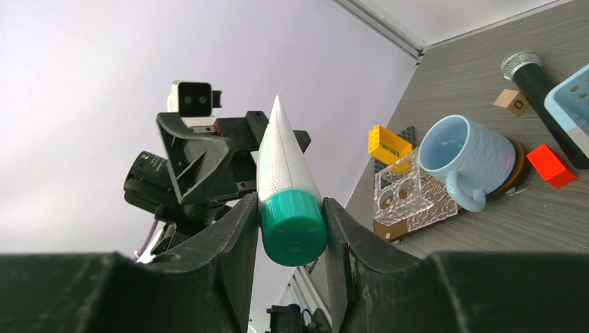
please estimate depth for the spot at (11, 115)
Report lengths in cm. Digits only. 68.5
please estimate depth for the black microphone at (538, 79)
Report lengths in cm. Digits only. 42.4
please estimate depth for the white toothpaste tube at (281, 159)
Report lengths in cm. Digits only. 15.3
